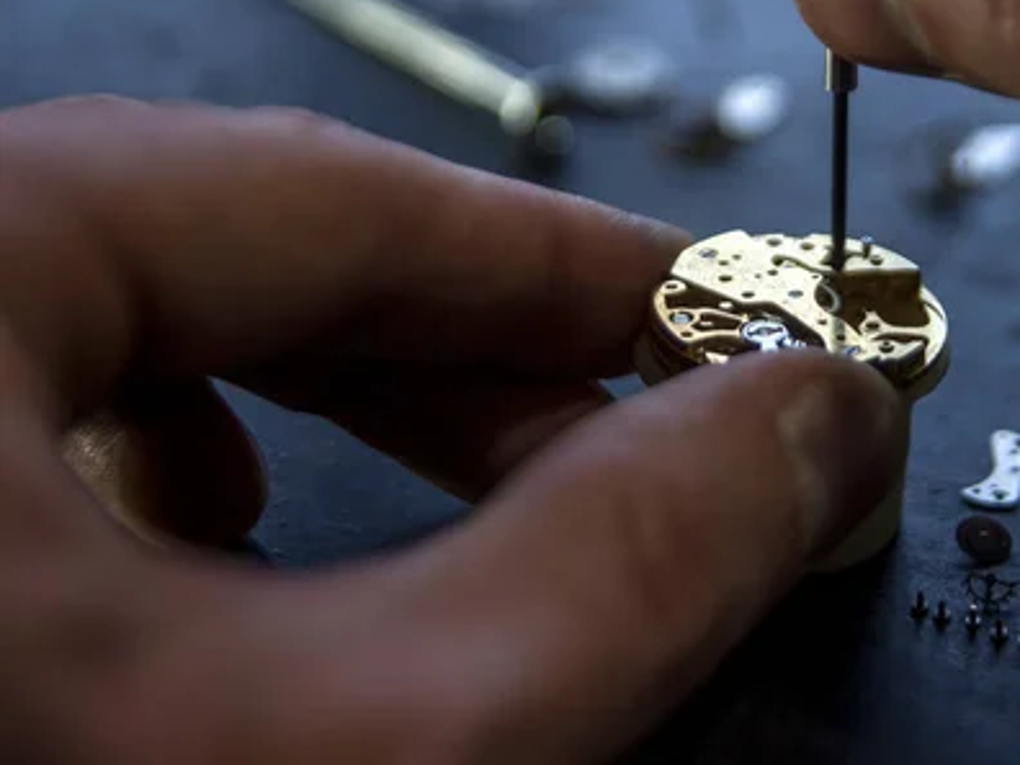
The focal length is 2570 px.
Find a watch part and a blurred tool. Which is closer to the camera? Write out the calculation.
Watch part: pixel (802, 315), depth: about 24.5 cm
Blurred tool: pixel (400, 34), depth: about 34.0 cm
Compare the depths: 24.5 < 34.0
Answer: watch part
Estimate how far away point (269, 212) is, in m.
0.228
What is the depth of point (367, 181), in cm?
23.3
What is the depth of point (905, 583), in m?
0.246
